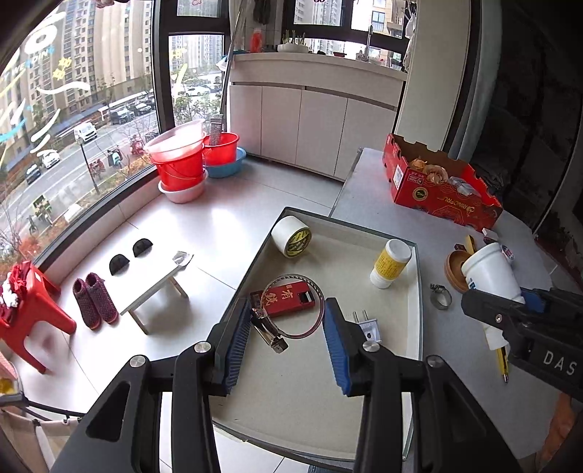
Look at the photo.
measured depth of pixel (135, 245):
70.8cm
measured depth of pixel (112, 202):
100.9cm
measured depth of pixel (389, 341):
22.5cm
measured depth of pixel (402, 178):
38.9cm
